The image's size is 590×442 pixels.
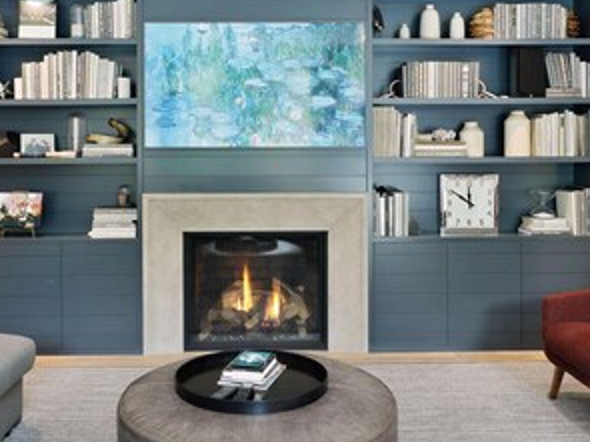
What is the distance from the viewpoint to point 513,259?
13.4 ft

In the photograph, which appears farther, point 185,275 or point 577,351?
point 185,275

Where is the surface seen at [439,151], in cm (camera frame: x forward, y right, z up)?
(404, 88, 44)

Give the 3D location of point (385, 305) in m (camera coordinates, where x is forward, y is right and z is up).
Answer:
(4.05, 0.53, -0.49)

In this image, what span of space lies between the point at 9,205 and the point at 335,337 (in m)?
2.16

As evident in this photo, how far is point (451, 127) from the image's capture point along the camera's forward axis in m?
4.26

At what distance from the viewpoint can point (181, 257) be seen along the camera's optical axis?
12.6ft

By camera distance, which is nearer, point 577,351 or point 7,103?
point 577,351

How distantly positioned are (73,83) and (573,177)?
3243 mm

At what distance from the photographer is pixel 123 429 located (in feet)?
6.43

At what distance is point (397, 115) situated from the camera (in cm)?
400

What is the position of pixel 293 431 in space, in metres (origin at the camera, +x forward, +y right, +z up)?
(1.93, -0.01, -0.59)

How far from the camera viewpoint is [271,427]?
195cm

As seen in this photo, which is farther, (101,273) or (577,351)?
(101,273)

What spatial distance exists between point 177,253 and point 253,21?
1472 mm

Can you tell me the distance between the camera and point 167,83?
149 inches

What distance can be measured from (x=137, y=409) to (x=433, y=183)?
2709mm

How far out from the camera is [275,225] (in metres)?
3.85

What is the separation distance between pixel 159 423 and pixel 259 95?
2347 mm

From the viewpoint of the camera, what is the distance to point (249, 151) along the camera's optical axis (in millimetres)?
3905

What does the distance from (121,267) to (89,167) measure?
68cm
